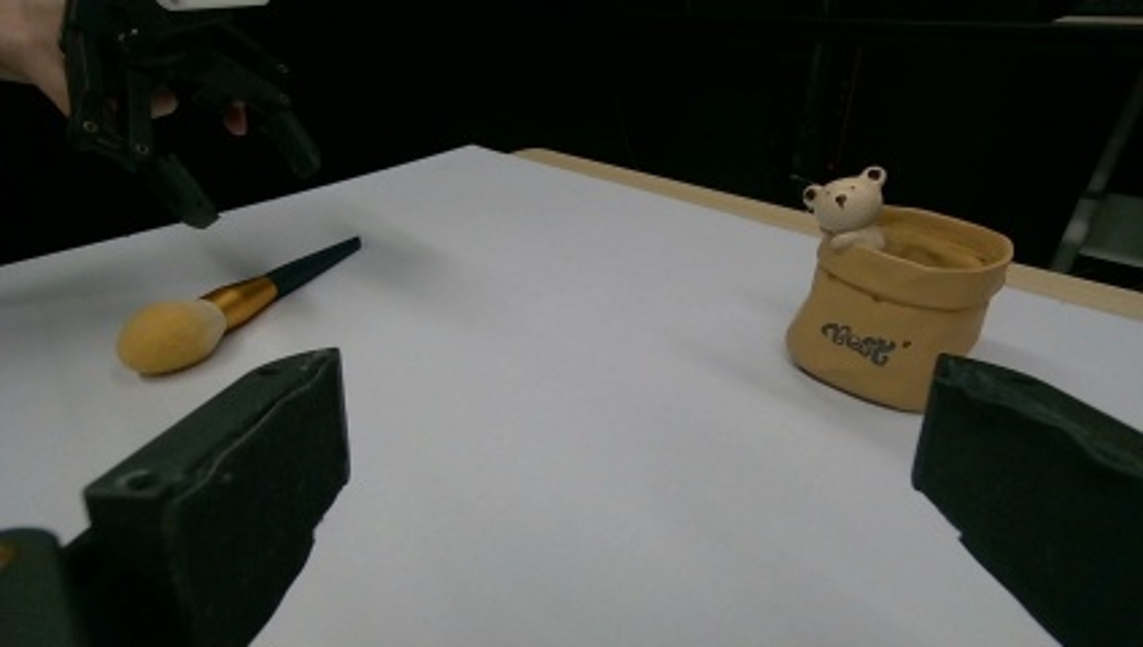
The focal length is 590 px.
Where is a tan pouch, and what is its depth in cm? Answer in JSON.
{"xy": [893, 308], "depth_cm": 25.5}
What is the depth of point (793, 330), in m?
0.307
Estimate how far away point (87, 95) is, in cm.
29.3
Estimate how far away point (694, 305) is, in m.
0.371
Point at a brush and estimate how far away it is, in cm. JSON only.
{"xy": [173, 332], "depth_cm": 31.1}
